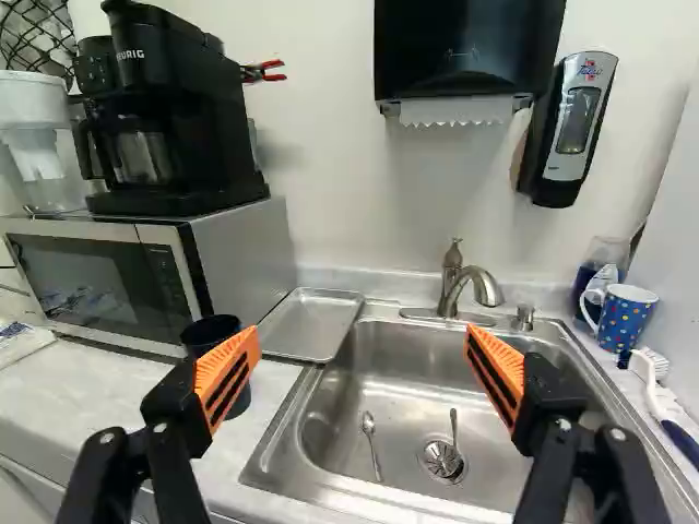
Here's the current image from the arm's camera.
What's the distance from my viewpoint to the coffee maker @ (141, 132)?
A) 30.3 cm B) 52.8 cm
B) 52.8 cm
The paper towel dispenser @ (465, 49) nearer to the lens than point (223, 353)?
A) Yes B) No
B) No
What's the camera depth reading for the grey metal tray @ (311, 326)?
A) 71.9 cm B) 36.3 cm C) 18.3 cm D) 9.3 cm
A) 71.9 cm
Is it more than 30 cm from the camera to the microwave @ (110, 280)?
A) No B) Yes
B) Yes
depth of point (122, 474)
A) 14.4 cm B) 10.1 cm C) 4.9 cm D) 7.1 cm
B) 10.1 cm
